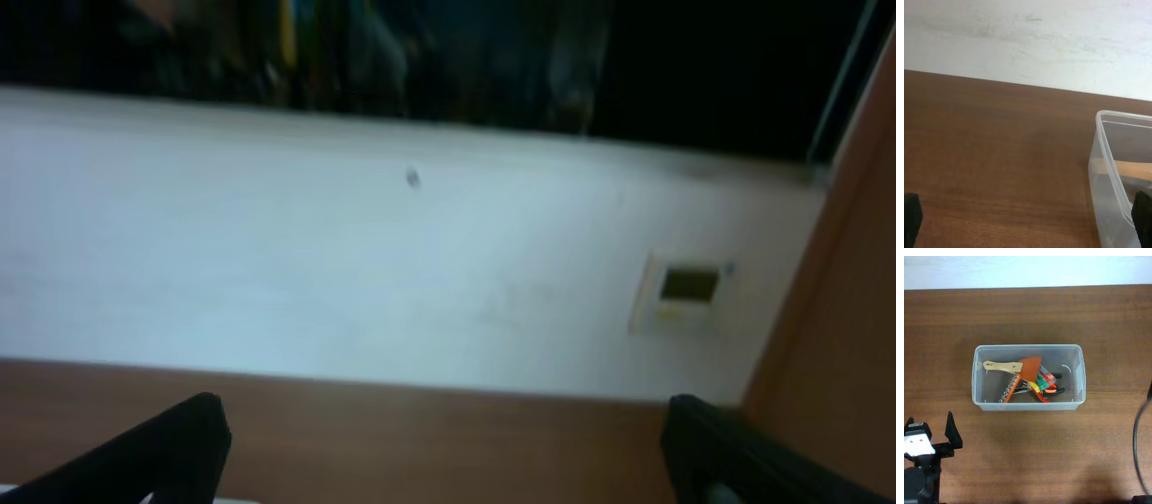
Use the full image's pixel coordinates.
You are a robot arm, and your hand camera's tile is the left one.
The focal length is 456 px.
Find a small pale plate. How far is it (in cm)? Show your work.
Pixel: (687, 287)
Edge pixels: (637, 293), (726, 300)
Span in the image = sqrt((726 - 637)**2 + (300 - 293)**2) = 89 px
Real span ~ 13.5 cm
Depth = focal length * real span / span in the image = 456 * 13.5 / 89 = 69.2 cm
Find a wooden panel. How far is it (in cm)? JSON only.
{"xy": [858, 323], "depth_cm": 56.0}
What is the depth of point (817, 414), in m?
0.61
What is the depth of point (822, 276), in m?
0.62
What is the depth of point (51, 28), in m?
0.57
